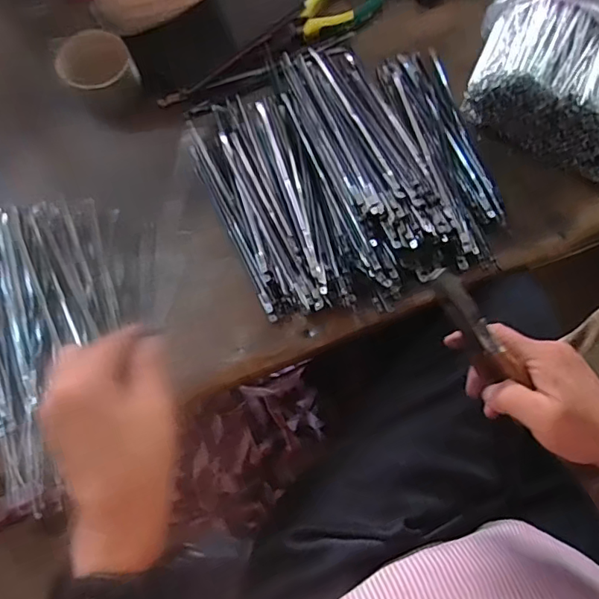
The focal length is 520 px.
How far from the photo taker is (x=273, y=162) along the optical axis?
19.00 inches

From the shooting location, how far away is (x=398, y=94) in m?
0.507

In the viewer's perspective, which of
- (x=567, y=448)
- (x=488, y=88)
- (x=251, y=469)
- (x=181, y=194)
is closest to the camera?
(x=567, y=448)

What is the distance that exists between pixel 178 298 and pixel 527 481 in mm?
357

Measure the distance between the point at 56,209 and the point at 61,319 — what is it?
10.6cm

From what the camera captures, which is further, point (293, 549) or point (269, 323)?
point (269, 323)

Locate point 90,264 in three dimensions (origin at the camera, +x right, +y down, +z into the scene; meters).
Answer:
(-0.181, -0.029, 0.484)

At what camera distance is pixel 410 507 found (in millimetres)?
383

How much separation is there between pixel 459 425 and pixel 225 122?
0.350m

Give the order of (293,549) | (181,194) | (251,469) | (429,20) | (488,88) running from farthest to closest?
(251,469) → (429,20) → (181,194) → (488,88) → (293,549)

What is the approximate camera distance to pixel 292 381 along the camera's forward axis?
970 mm

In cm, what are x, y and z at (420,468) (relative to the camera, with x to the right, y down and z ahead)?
(9.5, 13.2, 39.0)

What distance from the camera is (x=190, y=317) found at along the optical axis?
475mm

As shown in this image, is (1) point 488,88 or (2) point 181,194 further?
(2) point 181,194

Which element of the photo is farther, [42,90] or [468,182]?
[42,90]

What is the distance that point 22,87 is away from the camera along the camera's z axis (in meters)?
0.551

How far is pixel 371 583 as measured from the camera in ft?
1.251

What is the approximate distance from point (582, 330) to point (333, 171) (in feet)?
1.402

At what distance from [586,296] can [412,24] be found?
0.876 meters

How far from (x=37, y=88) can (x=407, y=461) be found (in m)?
0.493

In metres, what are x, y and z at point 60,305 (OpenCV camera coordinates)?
(-0.199, 0.006, 0.467)

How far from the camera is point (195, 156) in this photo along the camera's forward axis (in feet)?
1.681

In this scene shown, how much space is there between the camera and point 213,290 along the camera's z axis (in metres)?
0.483
